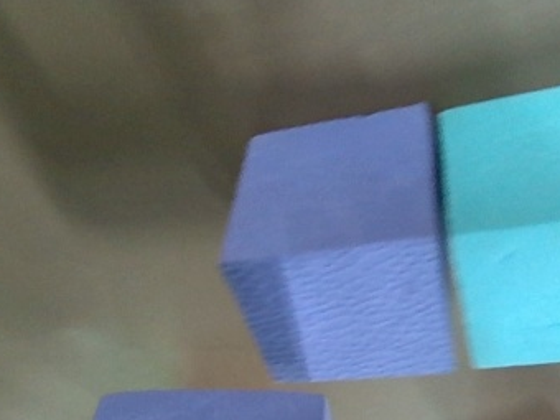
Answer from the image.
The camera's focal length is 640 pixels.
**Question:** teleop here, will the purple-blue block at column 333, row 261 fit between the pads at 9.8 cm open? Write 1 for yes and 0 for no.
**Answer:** 1

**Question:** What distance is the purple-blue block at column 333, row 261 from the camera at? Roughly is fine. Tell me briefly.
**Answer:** 17 cm, roughly.

